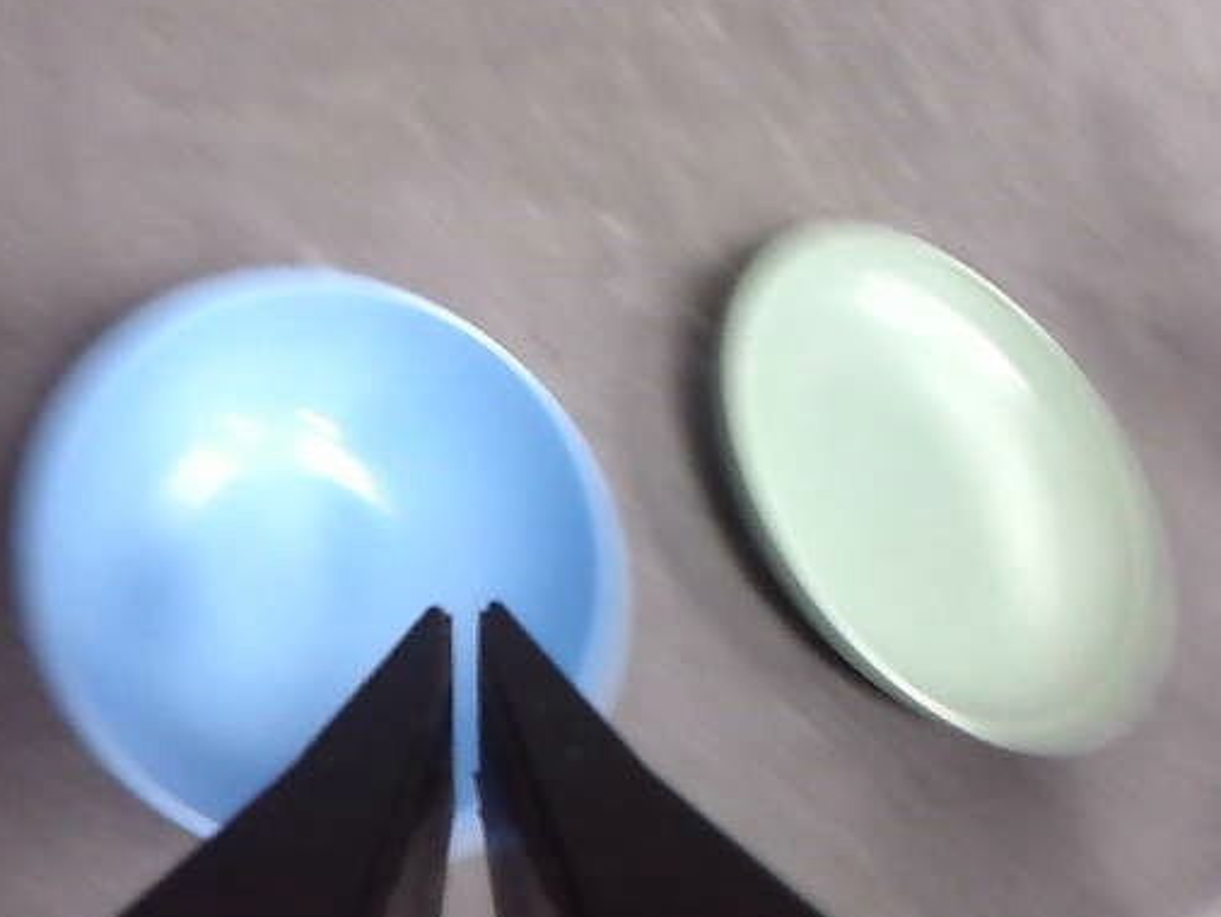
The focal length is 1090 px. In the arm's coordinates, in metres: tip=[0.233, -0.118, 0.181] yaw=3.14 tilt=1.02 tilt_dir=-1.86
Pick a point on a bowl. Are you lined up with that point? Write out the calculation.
Bowl: pixel (310, 529)
Spot straight below the gripper: (174, 886)
Error right in the picture ≈ 0.022 m
Error up in the picture ≈ 0.087 m
Picture right, in the arm's axes = (cos(yaw), sin(yaw)) = (cos(3.14), sin(3.14)) = (-1.000, 0.002)
Picture up, in the arm's axes = (-sin(yaw), cos(yaw)) = (-0.002, -1.000)
Move = error right × picture right + error up × picture up = 0.022 × (-1.000, 0.002) + 0.087 × (-0.002, -1.000) = (-0.022, -0.087) m
New position = tip + move = (0.233, -0.118) + (-0.022, -0.087) = (0.211, -0.205) m
Distance to move = √((-0.022)² + (-0.087)²) = 0.090 m
Lined up (within 0.02 m)? 0.090 ≥ 0.02, so no
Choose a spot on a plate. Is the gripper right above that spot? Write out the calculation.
Plate: pixel (935, 479)
Spot straight below the gripper: (174, 886)
Error right in the picture ≈ 0.267 m
Error up in the picture ≈ 0.158 m
Picture right, in the arm's axes = (cos(yaw), sin(yaw)) = (cos(3.14), sin(3.14)) = (-1.000, 0.002)
Picture up, in the arm's axes = (-sin(yaw), cos(yaw)) = (-0.002, -1.000)
Move = error right × picture right + error up × picture up = 0.267 × (-1.000, 0.002) + 0.158 × (-0.002, -1.000) = (-0.267, -0.157) m
New position = tip + move = (0.233, -0.118) + (-0.267, -0.157) = (-0.034, -0.275) m
Distance to move = √((-0.267)² + (-0.157)²) = 0.310 m
Lined up (within 0.02 m)? 0.310 ≥ 0.02, so no
